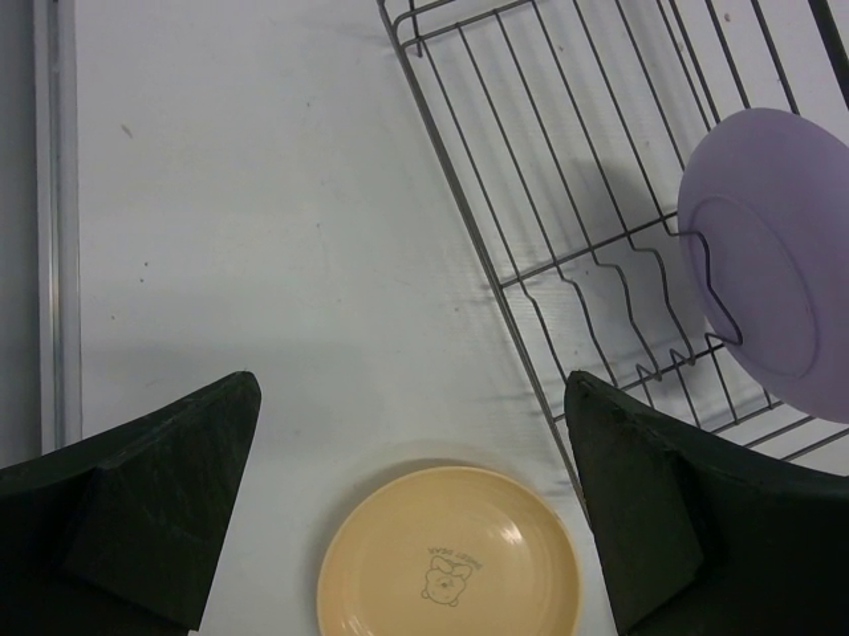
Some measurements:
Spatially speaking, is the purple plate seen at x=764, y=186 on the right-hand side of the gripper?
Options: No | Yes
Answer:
Yes
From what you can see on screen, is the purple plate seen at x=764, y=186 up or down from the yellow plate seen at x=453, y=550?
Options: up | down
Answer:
up
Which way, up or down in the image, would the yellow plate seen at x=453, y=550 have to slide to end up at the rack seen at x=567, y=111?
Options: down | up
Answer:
up
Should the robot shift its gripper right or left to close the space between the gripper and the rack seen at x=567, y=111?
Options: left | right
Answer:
right
